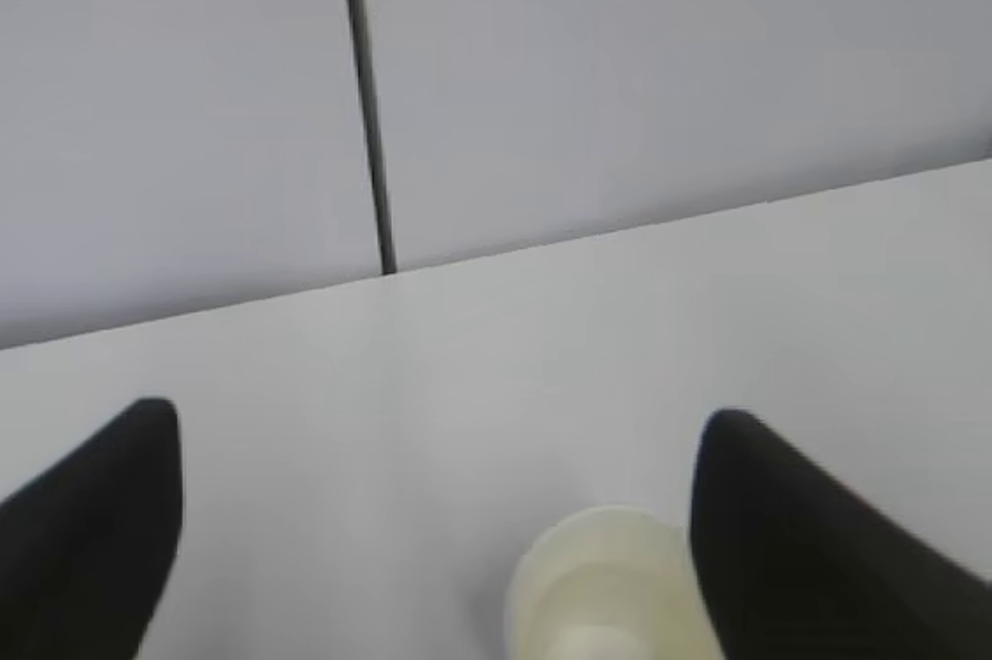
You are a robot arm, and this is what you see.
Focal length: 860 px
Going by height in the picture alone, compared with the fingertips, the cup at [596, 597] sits lower.
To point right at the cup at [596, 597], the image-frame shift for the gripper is down.
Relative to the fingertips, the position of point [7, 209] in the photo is higher.
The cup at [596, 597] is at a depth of 30.6 centimetres.
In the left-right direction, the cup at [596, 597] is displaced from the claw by 5.5 centimetres right.
